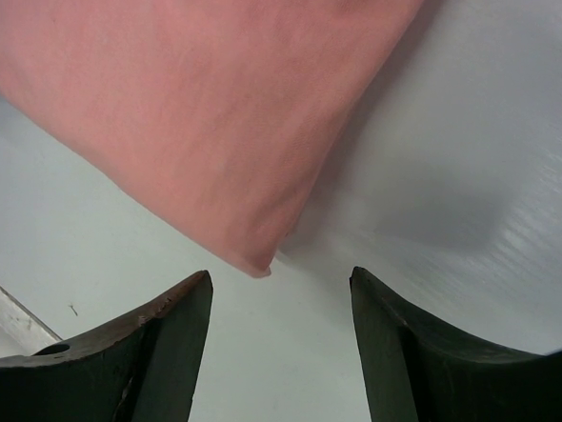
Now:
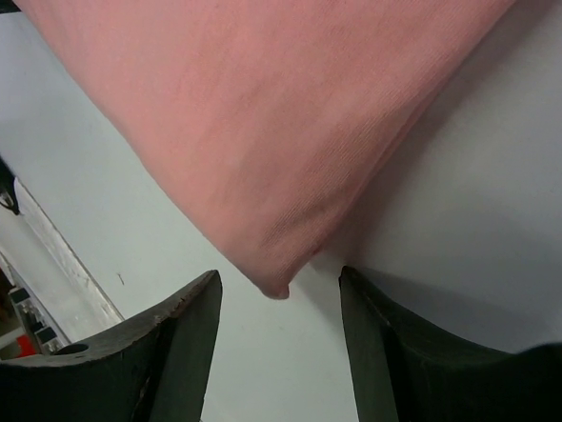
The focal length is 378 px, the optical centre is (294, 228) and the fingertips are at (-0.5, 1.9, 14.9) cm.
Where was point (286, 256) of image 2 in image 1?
[268, 236]
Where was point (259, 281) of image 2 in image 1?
[247, 264]
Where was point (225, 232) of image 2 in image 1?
[212, 229]
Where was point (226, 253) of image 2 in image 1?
[213, 249]
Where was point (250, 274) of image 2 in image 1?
[238, 261]
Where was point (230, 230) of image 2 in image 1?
[218, 225]
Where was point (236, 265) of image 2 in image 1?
[223, 257]
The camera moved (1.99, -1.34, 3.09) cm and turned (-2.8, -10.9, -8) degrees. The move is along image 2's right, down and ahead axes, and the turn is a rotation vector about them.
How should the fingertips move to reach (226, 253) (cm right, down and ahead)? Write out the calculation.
Match in image 1: (213, 249)
Lens distortion: small
Without the rotation = (213, 249) rotated by (2.8, 10.9, 8) degrees = (285, 224)
Disparity in x = 285 - 226 = 59 px
Pixels from centre = 285 - 294 = -9 px
Depth = (focal length * move right - pixels from centre * move ahead) / disparity = (378 * 1.99 - (-9) * 3.09) / 59 = (752.22 - (-27.81)) / 59 = 780.03 / 59 = 13.2 cm
Right of the camera = (x - centre x) * depth / focal length = (226 - 294) * 13.2 / 378 = -2.4 cm
Down from the camera = (y - centre y) * depth / focal length = (253 - 228) * 13.2 / 378 = 0.9 cm
Offset = (right, down, depth) - fingertips = (-2.4, 0.9, 13.2) - (-0.5, 1.9, 14.9) = (-1.9, -1.0, -1.7) cm
Is that point where the fingertips would close? no
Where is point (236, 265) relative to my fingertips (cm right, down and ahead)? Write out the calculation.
Match in image 1: (223, 257)
Lens distortion: small
Without the rotation = (223, 257) rotated by (2.8, 10.9, 8) degrees = (294, 233)
Disparity in x = 294 - 236 = 58 px
Pixels from centre = 294 - 294 = 0 px
Depth = (focal length * move right - pixels from centre * move ahead) / disparity = (378 * 1.99 - 0 * 3.09) / 58 = (752.22 - 0) / 58 = 752.22 / 58 = 13.0 cm
Right of the camera = (x - centre x) * depth / focal length = (236 - 294) * 13.0 / 378 = -2.0 cm
Down from the camera = (y - centre y) * depth / focal length = (265 - 228) * 13.0 / 378 = 1.3 cm
Offset = (right, down, depth) - fingertips = (-2.0, 1.3, 13.0) - (-0.5, 1.9, 14.9) = (-1.5, -0.6, -1.9) cm
Is that point where the fingertips would close? no
